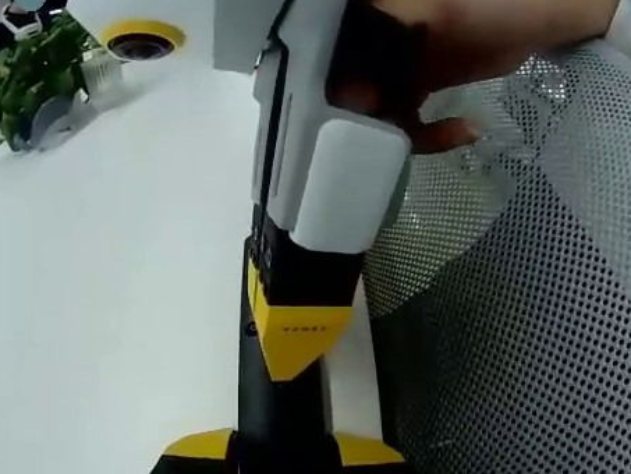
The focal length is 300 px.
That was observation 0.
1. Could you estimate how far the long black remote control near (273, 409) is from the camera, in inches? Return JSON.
{"answer_in": 4.1}
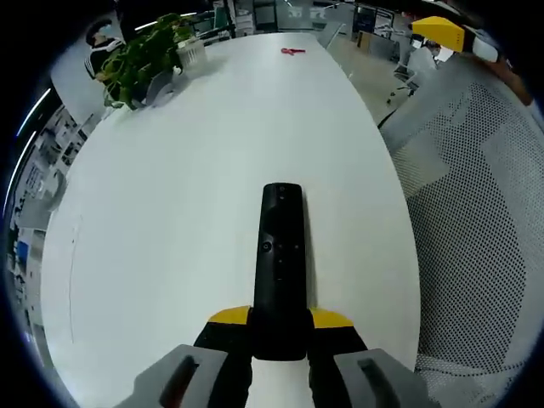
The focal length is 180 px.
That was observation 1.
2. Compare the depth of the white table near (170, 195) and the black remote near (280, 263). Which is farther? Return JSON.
{"answer": "white table"}
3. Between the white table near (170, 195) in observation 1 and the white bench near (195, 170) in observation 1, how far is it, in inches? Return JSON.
{"answer_in": 1.9}
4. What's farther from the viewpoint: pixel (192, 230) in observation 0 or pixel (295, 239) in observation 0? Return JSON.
{"answer": "pixel (192, 230) in observation 0"}
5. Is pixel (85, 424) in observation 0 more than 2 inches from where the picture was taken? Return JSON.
{"answer": true}
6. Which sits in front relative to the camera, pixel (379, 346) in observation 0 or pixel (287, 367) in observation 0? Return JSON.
{"answer": "pixel (287, 367) in observation 0"}
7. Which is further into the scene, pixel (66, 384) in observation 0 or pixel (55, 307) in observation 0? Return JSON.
{"answer": "pixel (55, 307) in observation 0"}
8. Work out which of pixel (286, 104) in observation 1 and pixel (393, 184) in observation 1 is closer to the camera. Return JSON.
{"answer": "pixel (393, 184) in observation 1"}
